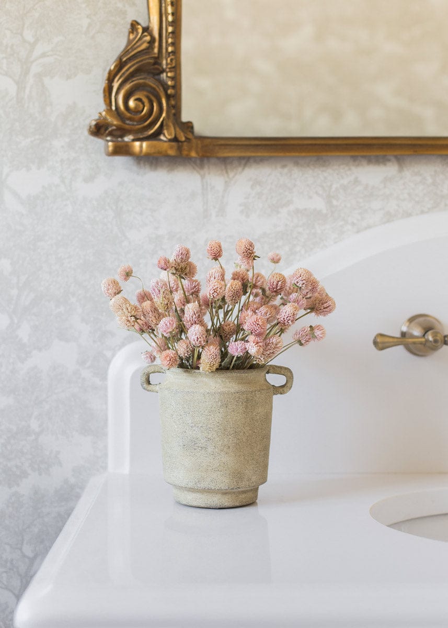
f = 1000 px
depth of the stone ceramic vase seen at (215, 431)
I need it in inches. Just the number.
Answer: 47.0
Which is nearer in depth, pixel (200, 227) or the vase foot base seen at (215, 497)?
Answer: vase foot base seen at (215, 497)
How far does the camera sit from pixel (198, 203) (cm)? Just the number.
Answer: 144.5
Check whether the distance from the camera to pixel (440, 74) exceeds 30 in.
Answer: Yes
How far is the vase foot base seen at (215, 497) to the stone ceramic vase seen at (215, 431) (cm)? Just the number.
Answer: 8.4
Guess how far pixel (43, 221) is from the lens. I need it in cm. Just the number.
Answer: 143.8
